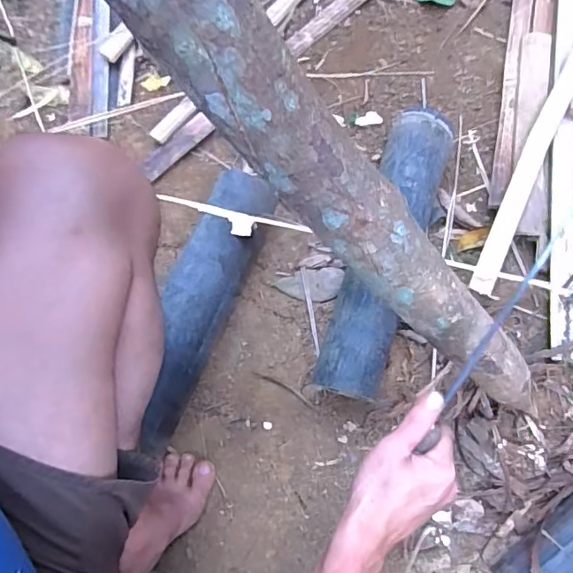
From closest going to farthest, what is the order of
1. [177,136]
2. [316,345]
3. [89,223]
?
1. [89,223]
2. [316,345]
3. [177,136]

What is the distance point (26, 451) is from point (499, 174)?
2.328 ft

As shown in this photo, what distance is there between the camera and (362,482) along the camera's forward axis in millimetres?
385

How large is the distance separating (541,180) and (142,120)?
640 millimetres

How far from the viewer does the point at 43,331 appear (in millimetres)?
397

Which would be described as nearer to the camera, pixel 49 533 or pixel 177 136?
pixel 49 533

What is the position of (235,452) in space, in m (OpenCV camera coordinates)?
(-0.070, 0.242, 0.711)

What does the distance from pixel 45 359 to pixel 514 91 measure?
770 mm

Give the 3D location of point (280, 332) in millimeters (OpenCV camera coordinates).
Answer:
(-4, 76, 767)

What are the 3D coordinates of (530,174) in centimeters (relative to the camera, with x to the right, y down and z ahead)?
(35.7, -15.6, 73.0)

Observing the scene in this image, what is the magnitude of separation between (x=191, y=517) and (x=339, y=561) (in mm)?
355

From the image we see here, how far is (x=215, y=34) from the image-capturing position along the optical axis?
29.3cm

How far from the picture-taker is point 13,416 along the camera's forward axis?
16.12 inches

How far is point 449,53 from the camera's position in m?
0.877

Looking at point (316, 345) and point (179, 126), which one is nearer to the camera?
point (316, 345)

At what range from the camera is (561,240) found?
0.723 meters

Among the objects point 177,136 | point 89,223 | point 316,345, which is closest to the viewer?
point 89,223

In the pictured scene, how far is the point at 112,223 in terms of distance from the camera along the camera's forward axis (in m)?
0.406

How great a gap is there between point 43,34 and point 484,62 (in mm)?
784

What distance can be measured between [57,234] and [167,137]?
1.811 ft

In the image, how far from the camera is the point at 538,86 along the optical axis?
0.801 metres

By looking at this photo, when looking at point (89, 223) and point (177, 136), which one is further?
point (177, 136)

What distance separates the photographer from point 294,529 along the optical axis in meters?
0.654
